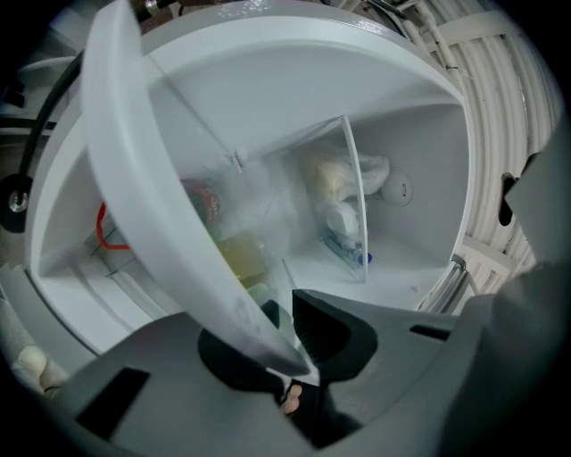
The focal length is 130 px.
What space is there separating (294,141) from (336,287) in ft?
1.382

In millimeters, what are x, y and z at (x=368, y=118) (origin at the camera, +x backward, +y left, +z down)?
(-227, -186, -245)

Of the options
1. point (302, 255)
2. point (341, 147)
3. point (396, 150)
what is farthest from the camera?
point (302, 255)

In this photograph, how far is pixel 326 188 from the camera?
35.6 centimetres

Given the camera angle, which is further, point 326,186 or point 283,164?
point 283,164

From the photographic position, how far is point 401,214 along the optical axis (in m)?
0.343

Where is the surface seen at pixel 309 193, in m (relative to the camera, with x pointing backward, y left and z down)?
(-0.503, -0.090, -0.129)

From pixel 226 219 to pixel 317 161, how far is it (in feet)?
1.162

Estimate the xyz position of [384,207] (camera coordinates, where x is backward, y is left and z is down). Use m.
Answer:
(-0.402, -0.338, -0.067)

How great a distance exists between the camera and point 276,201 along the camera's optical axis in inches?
18.98

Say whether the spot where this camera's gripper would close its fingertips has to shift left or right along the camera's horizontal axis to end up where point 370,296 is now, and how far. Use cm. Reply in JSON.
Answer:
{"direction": "right", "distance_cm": 21.4}

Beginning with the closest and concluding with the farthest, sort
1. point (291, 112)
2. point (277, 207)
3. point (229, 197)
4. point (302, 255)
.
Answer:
1. point (291, 112)
2. point (229, 197)
3. point (277, 207)
4. point (302, 255)

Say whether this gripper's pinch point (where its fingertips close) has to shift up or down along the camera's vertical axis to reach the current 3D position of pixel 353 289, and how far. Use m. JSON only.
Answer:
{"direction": "down", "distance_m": 0.122}

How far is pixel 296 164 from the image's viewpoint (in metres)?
0.455

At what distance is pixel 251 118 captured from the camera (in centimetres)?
12.2

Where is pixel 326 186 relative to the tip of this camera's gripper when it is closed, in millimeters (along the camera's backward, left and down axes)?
(-242, -105, -165)

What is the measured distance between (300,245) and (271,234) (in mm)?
136

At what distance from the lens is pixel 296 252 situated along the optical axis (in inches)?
22.64

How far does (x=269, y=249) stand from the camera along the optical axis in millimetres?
539

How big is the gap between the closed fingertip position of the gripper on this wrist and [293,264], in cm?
41.5

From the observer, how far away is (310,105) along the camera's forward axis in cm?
13.0

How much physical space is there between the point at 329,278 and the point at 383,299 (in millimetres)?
169

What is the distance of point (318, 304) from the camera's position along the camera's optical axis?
7.3 cm

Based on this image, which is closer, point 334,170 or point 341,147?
point 334,170

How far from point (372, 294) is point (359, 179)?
290mm

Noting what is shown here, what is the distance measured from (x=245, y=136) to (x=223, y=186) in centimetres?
28.7

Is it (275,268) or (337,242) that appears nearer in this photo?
(337,242)
